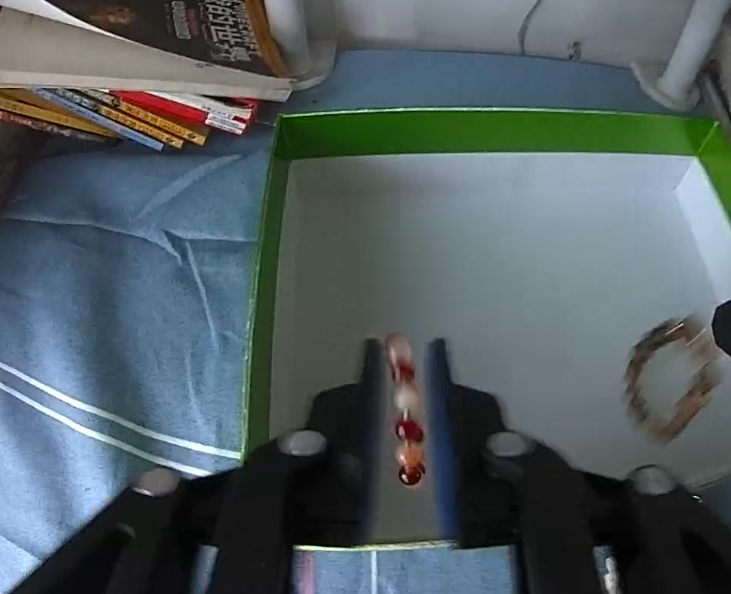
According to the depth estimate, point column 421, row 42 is 16 inches from the camera.
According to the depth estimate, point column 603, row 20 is 14 inches from the camera.
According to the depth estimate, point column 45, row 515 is 8 inches from the camera.
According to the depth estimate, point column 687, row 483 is 8 inches from the camera.
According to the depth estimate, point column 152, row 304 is 11 inches from the camera.
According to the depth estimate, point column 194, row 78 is 10 inches from the camera.
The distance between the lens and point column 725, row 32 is 10 inches.
